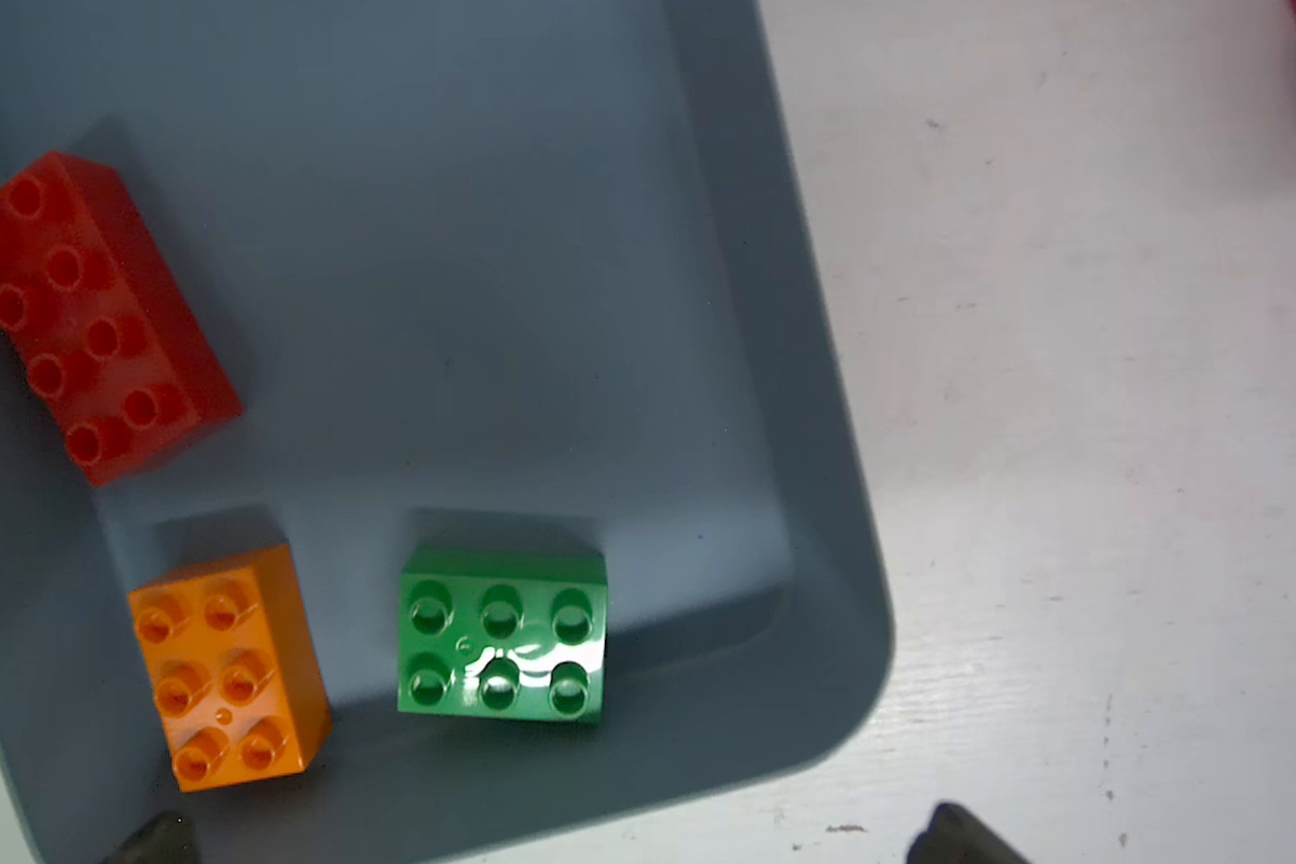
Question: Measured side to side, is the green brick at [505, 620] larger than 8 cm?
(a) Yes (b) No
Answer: (b)

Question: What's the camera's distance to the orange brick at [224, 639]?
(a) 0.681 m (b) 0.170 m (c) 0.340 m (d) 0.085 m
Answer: (b)

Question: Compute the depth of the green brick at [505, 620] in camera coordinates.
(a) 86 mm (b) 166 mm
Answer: (b)

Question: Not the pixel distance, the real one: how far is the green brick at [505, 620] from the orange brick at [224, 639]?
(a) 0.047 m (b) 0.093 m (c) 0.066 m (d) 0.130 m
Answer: (c)

